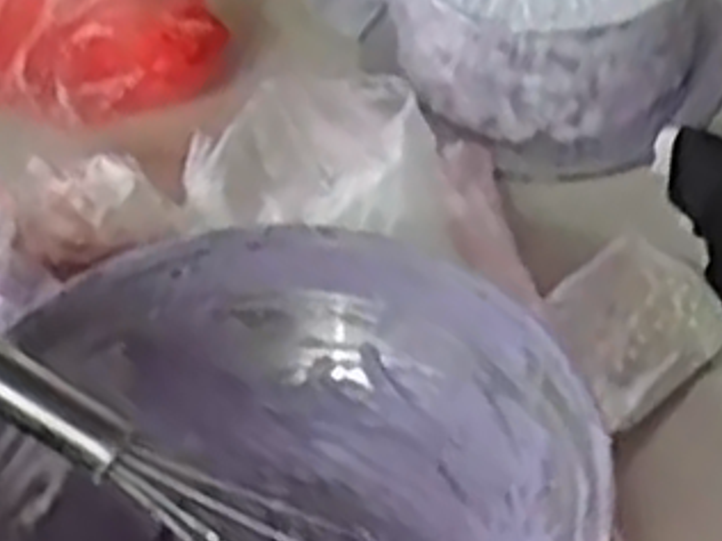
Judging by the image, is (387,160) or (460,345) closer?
(460,345)

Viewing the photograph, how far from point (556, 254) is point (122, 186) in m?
0.206

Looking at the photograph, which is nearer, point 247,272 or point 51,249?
point 247,272

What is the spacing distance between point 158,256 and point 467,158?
0.196m

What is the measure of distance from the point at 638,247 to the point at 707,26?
0.468 ft

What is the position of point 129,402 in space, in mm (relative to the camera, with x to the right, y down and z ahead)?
(-93, 53, 601)

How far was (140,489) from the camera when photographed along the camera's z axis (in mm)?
546

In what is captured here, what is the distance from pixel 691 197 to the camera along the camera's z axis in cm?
67.8

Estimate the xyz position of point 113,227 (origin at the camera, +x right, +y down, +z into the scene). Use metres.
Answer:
(-0.115, -0.020, 0.695)

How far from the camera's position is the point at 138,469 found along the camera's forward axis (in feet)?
1.794

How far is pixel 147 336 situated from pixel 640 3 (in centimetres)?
28.2

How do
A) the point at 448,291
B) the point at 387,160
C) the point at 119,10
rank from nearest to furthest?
the point at 448,291, the point at 387,160, the point at 119,10

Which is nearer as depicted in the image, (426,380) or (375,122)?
(426,380)

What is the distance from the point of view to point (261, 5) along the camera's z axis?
863 millimetres

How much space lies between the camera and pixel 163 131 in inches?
30.84

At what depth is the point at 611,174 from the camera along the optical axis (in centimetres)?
73.5

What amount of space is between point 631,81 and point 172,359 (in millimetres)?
266

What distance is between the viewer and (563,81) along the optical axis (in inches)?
27.88

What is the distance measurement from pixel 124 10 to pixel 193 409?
224mm

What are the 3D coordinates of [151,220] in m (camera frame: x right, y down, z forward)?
(-0.098, -0.024, 0.701)

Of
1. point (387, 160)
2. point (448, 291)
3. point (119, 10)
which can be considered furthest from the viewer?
point (119, 10)

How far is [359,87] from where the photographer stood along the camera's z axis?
2.271ft

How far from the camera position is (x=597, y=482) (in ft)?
1.663
